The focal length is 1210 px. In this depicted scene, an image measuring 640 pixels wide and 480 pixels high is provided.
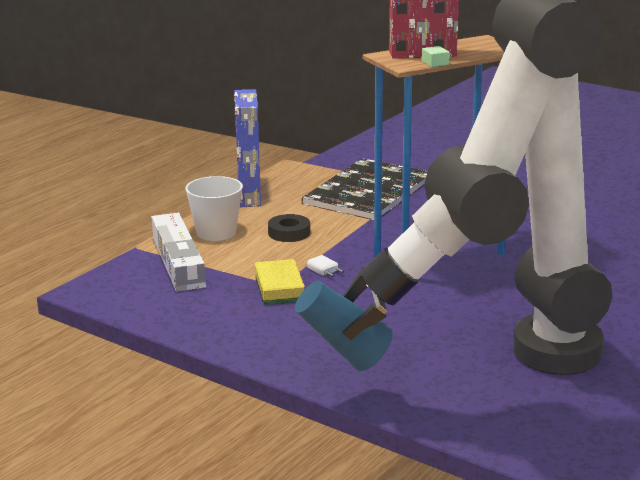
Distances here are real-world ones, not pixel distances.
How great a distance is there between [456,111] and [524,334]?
3.258 ft

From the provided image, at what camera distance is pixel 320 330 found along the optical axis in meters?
1.440

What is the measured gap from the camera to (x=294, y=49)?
15.499 feet

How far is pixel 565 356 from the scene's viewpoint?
60.18 inches

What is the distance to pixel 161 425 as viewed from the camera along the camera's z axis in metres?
3.096

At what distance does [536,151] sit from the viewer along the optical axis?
1.439 meters

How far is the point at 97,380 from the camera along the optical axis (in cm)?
329.9

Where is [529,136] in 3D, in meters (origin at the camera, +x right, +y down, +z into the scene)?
(0.239, -0.118, 1.386)

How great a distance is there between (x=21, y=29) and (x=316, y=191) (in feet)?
12.206

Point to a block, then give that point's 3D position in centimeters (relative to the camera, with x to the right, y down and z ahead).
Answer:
(435,56), at (15.8, -25.2, 166.7)

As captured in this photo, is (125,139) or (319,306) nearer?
(319,306)

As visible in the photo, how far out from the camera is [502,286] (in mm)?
1770

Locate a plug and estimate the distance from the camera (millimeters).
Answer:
[323, 266], 1804 millimeters

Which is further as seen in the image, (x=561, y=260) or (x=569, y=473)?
(x=561, y=260)

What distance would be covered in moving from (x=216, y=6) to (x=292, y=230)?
309.0 centimetres

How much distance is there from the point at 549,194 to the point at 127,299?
639 mm

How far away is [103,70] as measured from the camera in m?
5.277

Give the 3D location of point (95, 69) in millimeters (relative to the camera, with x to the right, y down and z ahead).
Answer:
(-979, -744, 5299)

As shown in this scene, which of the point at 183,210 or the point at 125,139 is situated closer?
the point at 183,210
